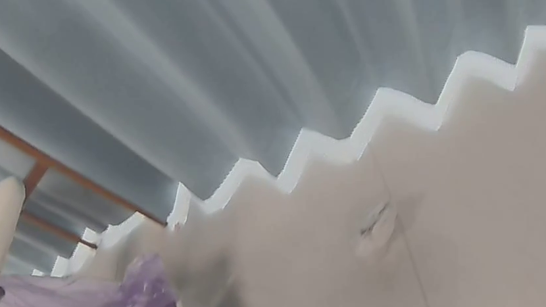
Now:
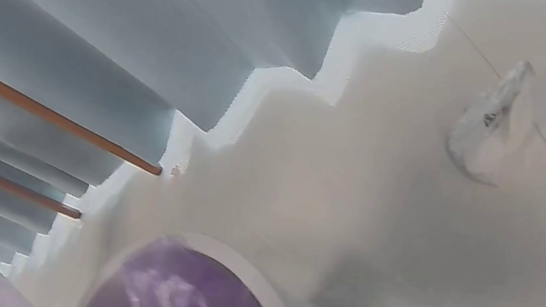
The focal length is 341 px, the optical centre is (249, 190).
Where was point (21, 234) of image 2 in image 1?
[44, 258]
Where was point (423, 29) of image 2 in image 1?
[351, 149]
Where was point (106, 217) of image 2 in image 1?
[119, 250]
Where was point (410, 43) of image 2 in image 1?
[340, 159]
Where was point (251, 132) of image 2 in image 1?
[232, 205]
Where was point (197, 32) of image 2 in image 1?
[200, 138]
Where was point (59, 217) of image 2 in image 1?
[79, 247]
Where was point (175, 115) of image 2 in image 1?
[179, 187]
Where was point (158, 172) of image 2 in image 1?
[164, 225]
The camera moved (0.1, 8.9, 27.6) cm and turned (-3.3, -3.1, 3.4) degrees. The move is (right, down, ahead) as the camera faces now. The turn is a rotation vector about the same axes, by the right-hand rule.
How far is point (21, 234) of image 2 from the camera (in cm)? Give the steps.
In image 1: (44, 258)
Lens distortion: too large to triangulate
Estimated depth ≈ 88.5 cm
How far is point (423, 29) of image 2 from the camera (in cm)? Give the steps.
In image 1: (351, 149)
Lens distortion: too large to triangulate
Estimated depth ≈ 44.0 cm
